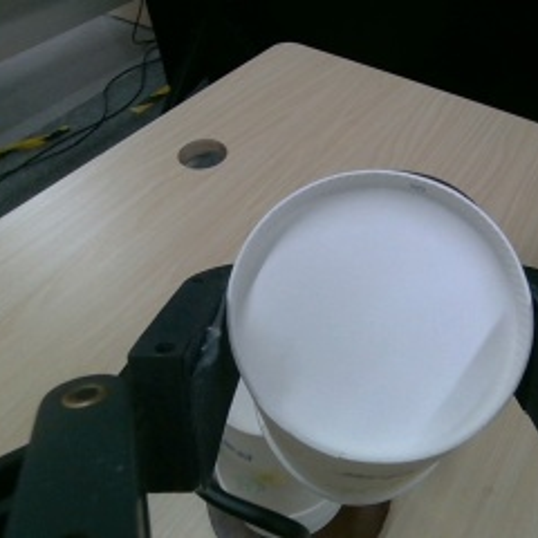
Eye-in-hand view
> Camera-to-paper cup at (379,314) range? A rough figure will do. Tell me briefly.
It's roughly 9 centimetres from the lens.
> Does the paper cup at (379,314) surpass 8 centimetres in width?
No.
